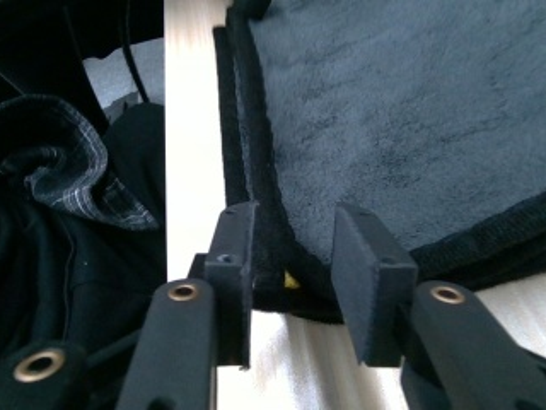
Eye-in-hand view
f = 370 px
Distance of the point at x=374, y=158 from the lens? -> Its depth is about 15.5 cm.
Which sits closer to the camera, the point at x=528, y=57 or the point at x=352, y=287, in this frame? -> The point at x=352, y=287, I think.
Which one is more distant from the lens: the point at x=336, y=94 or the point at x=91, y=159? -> The point at x=91, y=159 is the more distant one.
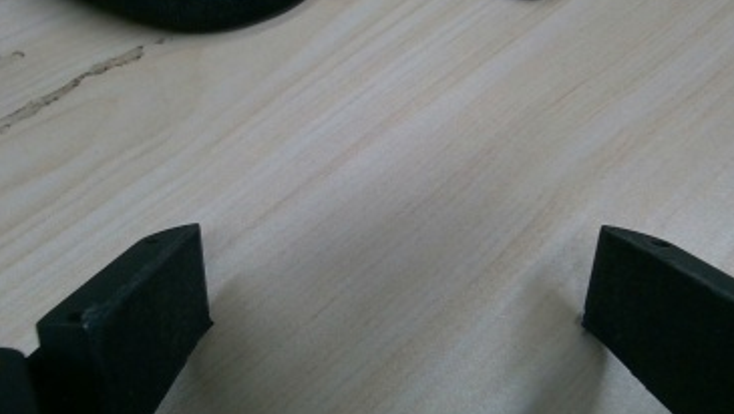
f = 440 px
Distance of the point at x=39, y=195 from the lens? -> Its depth is about 11.4 cm.
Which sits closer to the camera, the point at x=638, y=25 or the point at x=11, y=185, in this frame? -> The point at x=11, y=185, I think.
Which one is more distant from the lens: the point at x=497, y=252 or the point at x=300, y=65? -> The point at x=300, y=65 is the more distant one.
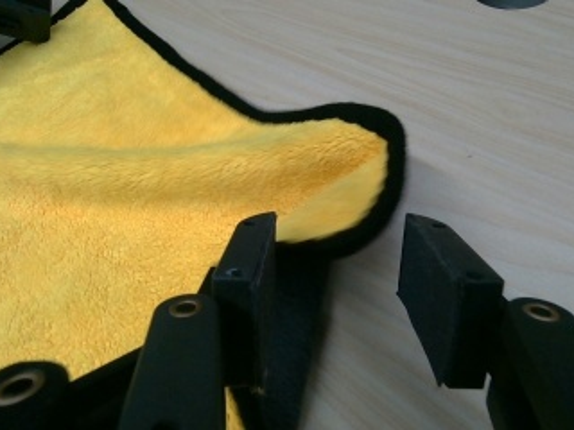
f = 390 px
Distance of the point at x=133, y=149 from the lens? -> Its depth is about 21.7 cm.
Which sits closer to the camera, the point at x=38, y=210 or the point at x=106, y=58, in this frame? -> The point at x=38, y=210, I think.
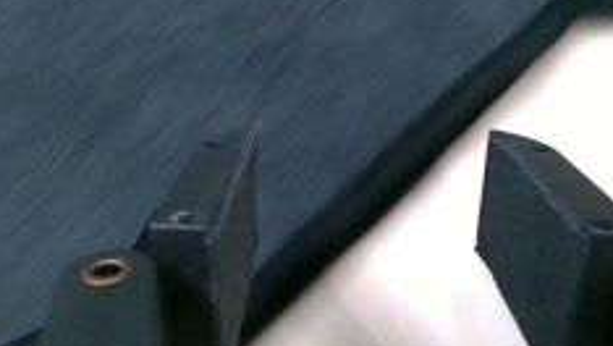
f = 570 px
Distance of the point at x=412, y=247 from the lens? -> Its depth is about 15.4 cm.
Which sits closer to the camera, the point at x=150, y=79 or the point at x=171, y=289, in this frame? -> The point at x=171, y=289, I think.
